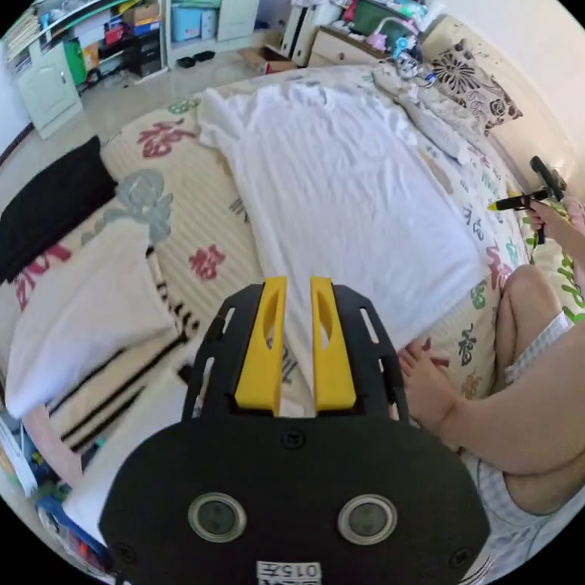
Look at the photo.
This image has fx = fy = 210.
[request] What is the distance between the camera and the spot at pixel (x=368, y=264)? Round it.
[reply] The spot at pixel (x=368, y=264) sits 38 centimeters from the camera.
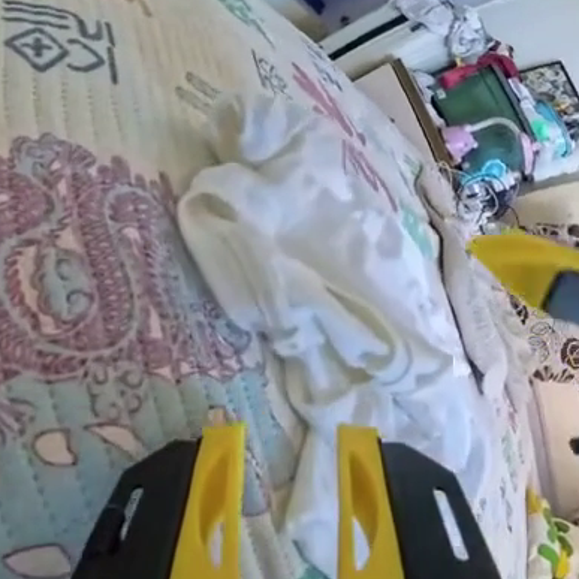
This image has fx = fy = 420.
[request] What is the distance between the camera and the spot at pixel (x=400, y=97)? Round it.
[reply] The spot at pixel (x=400, y=97) sits 169 centimeters from the camera.
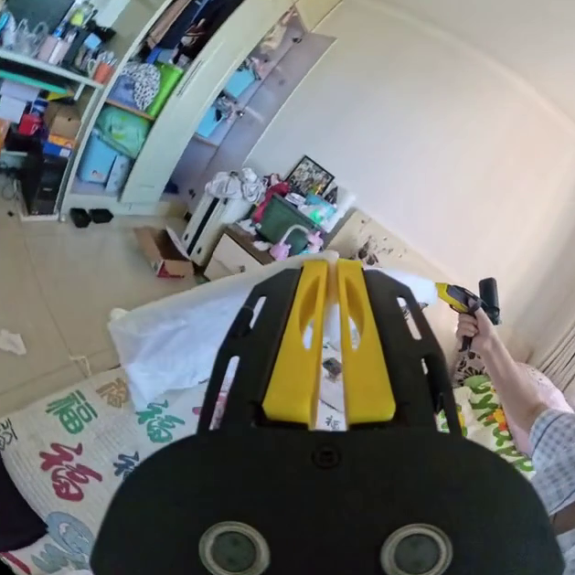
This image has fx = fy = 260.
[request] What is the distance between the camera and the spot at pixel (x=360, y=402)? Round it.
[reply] The spot at pixel (x=360, y=402) sits 6 centimeters from the camera.
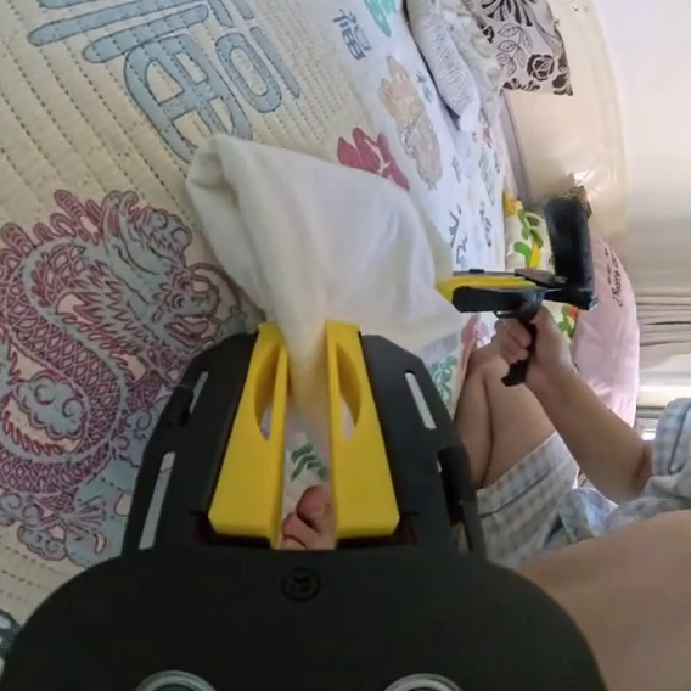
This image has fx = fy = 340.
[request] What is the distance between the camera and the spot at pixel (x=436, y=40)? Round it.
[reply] The spot at pixel (x=436, y=40) sits 51 centimeters from the camera.
